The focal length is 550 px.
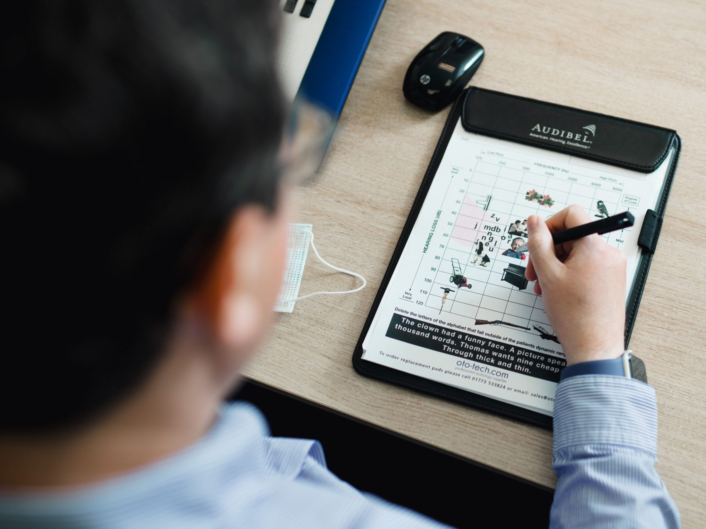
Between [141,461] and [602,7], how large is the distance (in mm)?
904

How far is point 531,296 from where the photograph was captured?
0.67 m

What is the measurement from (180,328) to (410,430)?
384 millimetres

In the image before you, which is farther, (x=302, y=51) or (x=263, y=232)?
(x=302, y=51)

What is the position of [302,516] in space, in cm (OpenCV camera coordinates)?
(-4, 21, 46)

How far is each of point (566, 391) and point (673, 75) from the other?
0.52 meters

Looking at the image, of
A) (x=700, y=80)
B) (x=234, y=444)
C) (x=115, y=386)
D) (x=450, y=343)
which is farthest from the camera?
(x=700, y=80)

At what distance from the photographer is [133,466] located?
35cm

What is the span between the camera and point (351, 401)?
0.66 metres

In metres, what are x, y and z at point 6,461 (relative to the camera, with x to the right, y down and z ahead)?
(-0.20, 0.11, 0.32)

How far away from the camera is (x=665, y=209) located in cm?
70

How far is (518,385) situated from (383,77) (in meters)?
0.52

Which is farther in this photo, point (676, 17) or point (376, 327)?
point (676, 17)

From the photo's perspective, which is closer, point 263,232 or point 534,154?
point 263,232

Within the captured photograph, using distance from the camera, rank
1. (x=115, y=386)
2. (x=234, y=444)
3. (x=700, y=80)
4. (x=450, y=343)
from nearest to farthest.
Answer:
(x=115, y=386)
(x=234, y=444)
(x=450, y=343)
(x=700, y=80)

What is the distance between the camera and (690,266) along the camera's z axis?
2.20ft

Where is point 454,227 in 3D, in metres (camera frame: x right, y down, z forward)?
(0.13, -0.05, 0.73)

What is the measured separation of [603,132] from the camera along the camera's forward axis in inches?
29.4

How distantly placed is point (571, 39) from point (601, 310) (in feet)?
1.52

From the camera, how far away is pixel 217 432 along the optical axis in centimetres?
42

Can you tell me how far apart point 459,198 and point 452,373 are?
0.79 feet

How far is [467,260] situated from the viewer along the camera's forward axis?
0.70 metres

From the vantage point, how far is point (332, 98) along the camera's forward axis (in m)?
0.84
